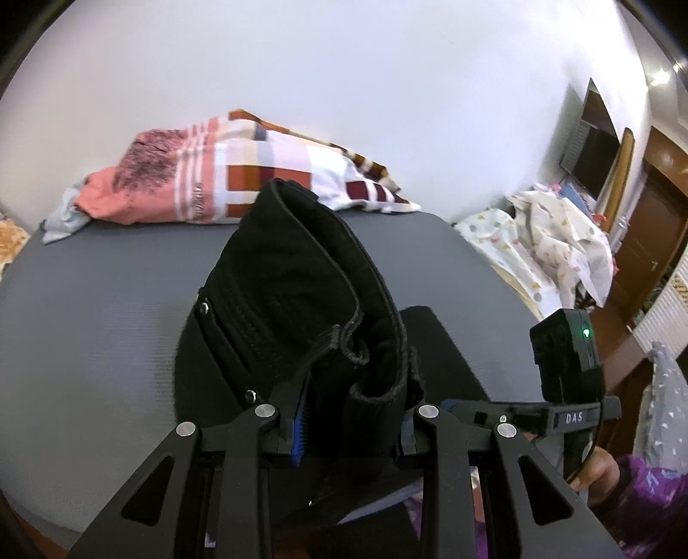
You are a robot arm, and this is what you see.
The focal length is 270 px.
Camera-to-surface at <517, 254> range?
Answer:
roughly 77.2 cm
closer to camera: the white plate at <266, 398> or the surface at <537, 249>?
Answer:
This photo doesn't show any white plate.
